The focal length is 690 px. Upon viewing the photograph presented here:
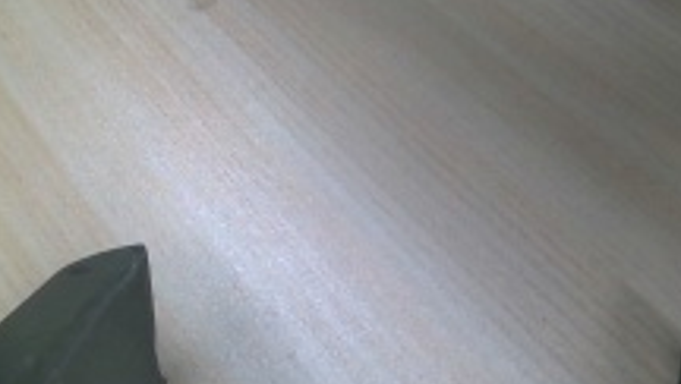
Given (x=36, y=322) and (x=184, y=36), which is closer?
(x=36, y=322)

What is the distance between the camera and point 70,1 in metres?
0.150

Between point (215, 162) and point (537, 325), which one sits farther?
point (215, 162)

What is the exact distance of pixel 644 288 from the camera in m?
0.107

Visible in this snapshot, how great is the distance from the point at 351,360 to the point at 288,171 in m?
0.037

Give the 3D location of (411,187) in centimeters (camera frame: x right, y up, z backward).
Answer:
(1.2, 0.1, -12.0)

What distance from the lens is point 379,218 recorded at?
0.117m

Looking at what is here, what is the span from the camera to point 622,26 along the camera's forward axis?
0.453ft

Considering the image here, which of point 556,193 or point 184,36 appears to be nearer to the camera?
point 556,193

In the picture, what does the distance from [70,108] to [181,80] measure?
0.85 inches

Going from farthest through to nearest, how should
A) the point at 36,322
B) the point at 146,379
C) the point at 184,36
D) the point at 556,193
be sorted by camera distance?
the point at 184,36 → the point at 556,193 → the point at 146,379 → the point at 36,322

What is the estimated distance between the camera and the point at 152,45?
0.142 m

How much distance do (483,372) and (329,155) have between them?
47 millimetres

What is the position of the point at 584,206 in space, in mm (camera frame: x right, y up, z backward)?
(42, -3, -116)

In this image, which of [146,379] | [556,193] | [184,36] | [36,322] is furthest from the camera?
[184,36]

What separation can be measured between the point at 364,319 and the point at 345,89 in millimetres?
47

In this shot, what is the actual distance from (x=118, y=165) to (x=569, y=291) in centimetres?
8.2

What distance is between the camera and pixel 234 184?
0.122m

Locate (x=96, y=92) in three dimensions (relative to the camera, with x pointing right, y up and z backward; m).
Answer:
(-0.047, 0.019, -0.135)

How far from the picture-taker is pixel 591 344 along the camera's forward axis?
4.05 inches

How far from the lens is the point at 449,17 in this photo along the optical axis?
14.2cm

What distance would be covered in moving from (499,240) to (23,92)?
0.095 metres

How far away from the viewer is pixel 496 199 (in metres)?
0.118
